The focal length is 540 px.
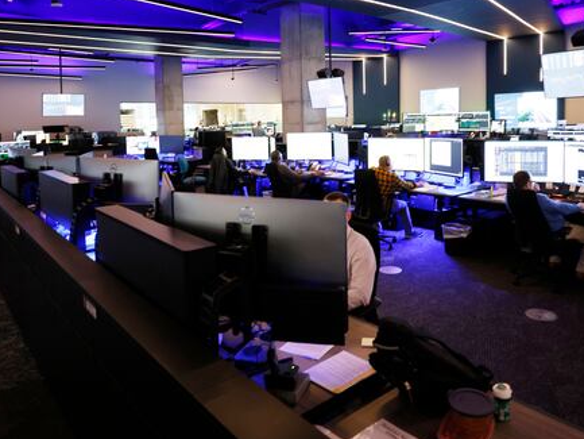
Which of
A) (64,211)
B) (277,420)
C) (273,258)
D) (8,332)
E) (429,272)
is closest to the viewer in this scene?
(277,420)

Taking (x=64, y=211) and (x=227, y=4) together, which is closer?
(x=64, y=211)

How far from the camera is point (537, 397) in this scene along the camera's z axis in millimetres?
2806

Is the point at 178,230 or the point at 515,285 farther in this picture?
the point at 515,285

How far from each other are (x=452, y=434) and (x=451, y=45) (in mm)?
14458

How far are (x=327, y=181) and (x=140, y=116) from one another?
47.4ft

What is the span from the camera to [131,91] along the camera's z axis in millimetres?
20025

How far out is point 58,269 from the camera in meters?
2.34

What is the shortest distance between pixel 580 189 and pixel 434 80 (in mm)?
10306

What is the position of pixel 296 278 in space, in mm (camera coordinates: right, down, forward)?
(14, 184, 1659)

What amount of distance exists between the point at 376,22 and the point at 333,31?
3.54 ft

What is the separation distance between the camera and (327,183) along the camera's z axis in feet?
27.5

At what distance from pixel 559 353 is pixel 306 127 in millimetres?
7559

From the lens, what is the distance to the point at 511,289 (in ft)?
15.3

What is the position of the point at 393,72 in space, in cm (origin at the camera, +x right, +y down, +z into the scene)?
(305, -442, 1592)

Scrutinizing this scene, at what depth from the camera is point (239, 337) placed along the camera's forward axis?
1.97m

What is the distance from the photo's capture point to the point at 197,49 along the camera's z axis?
531 inches

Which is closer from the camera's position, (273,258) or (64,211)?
(273,258)

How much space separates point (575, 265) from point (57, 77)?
18283 millimetres

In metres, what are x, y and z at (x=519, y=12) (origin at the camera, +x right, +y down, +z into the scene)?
(4.15, -3.76, 9.50)

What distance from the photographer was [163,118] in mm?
16031

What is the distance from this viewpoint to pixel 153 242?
168 centimetres

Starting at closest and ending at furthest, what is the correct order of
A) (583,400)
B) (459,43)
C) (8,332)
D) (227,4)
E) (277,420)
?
(277,420)
(583,400)
(8,332)
(227,4)
(459,43)
